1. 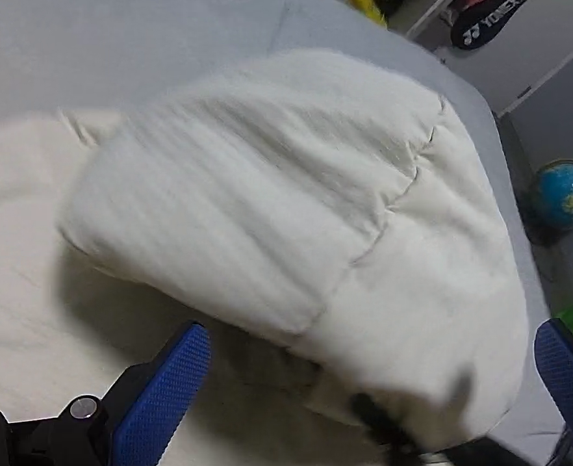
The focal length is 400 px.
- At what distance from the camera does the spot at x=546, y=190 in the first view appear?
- 1.34 m
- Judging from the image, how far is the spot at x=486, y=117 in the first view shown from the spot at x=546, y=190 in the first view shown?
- 0.68 m
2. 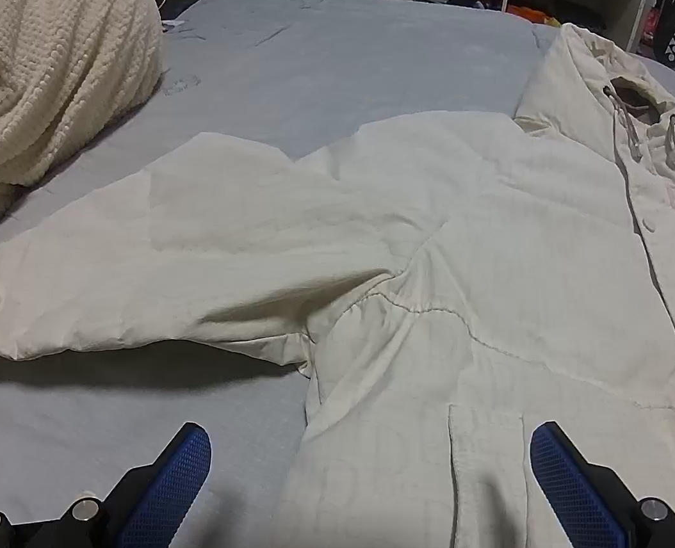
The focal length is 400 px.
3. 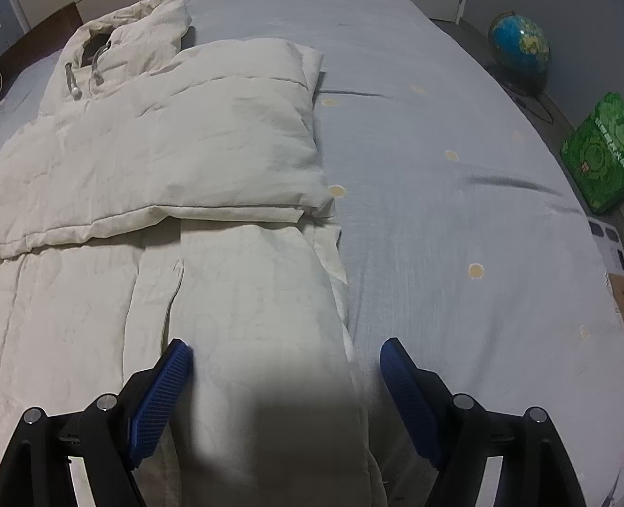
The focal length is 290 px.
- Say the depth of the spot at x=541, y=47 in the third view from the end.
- 1.71 m
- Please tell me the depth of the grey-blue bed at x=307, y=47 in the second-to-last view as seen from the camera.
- 0.58 m
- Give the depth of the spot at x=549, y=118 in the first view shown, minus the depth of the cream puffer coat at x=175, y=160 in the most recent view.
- 1.68 m
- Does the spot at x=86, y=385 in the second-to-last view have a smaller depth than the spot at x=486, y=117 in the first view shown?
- yep
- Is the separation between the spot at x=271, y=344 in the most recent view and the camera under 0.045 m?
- nope
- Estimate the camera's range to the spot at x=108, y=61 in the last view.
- 0.24 m
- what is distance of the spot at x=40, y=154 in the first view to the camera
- 0.28 m
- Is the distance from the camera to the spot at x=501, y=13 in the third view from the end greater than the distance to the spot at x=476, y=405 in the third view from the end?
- yep
